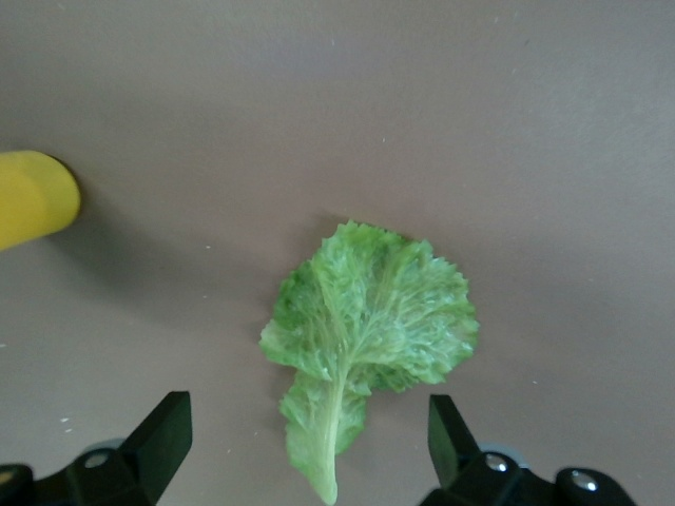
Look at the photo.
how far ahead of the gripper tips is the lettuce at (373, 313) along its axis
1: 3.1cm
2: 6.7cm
2: 6.7cm
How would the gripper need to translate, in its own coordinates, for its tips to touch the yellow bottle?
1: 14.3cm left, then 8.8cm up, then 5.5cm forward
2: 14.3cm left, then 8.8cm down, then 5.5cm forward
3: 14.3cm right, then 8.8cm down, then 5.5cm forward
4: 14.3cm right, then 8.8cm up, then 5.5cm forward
1: 14.3cm left, then 8.8cm up, then 5.5cm forward
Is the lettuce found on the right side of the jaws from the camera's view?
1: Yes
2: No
1: Yes
